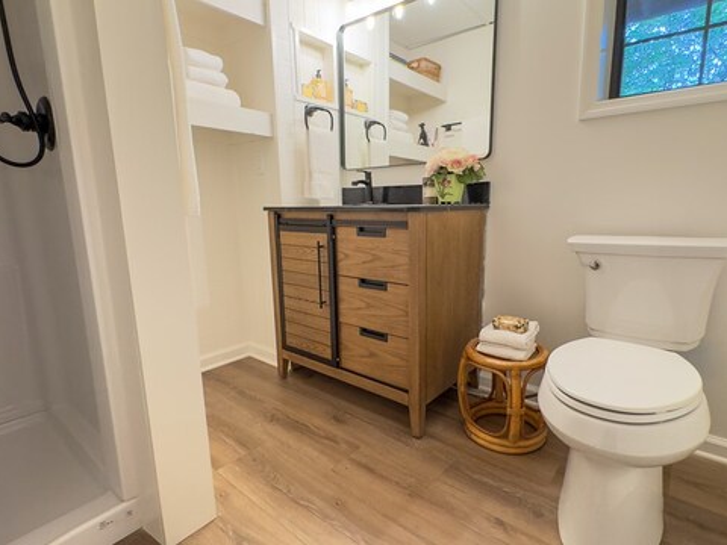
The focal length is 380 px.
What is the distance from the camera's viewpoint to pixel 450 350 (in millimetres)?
1591

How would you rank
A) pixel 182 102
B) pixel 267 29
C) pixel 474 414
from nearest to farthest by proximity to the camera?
pixel 182 102 < pixel 474 414 < pixel 267 29

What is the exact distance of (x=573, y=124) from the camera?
1.43 m

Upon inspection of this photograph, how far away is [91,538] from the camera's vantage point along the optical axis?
3.37ft

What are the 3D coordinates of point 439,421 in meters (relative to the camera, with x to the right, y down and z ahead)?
(0.33, 0.63, 1.59)

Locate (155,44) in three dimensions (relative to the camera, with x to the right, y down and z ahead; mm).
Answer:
(-481, -530, 908)

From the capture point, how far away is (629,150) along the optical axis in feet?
4.34

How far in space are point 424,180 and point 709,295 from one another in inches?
43.4

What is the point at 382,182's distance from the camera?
205 cm

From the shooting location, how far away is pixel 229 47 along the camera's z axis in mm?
2114

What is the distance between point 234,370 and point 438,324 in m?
1.27

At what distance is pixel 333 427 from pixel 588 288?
44.1 inches

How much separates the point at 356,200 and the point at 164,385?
4.61ft

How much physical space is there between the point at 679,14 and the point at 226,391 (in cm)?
240

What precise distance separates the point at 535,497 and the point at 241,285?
186cm

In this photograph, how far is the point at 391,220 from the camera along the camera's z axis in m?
1.40

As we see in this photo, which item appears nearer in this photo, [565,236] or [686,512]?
[686,512]

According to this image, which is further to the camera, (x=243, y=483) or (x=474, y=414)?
(x=474, y=414)

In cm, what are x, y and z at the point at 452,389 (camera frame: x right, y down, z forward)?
(44, 57, 183)

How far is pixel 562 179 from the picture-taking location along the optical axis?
58.1 inches

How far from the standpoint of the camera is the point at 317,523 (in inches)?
43.7

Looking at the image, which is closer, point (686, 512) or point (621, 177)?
point (686, 512)

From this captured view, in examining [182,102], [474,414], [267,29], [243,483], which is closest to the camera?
[182,102]
